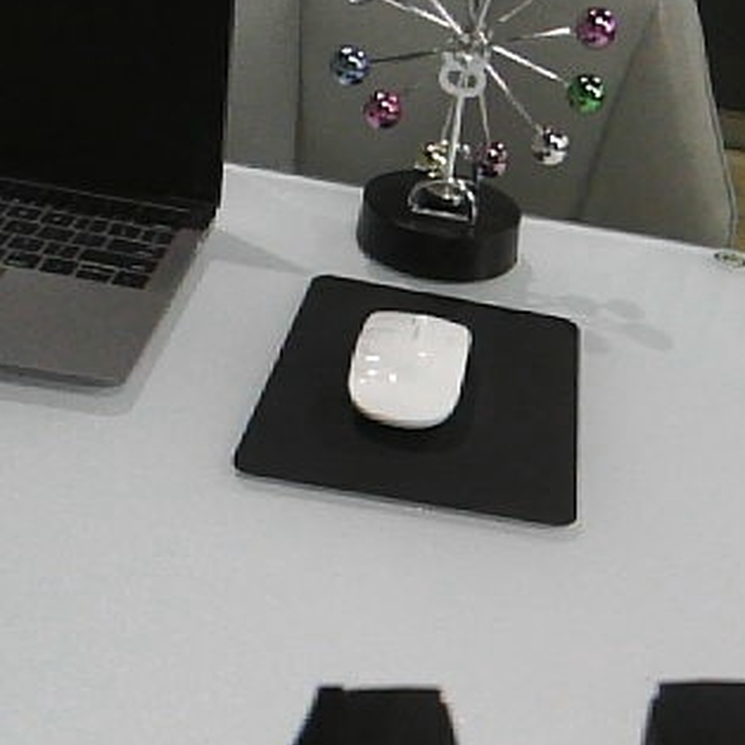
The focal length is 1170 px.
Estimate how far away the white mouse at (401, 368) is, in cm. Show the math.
Actual size: about 5.7 cm
Edges: (352, 358), (461, 381)
Size in the image = sqrt((461 - 352)^2 + (381 - 358)^2) = 111 px
Distance from the camera = focal length * actual size / size in the image = 1170 * 5.7 / 111 = 60.1 cm
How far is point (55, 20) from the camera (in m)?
0.687
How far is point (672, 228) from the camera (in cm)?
90.3
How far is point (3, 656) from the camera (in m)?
0.430
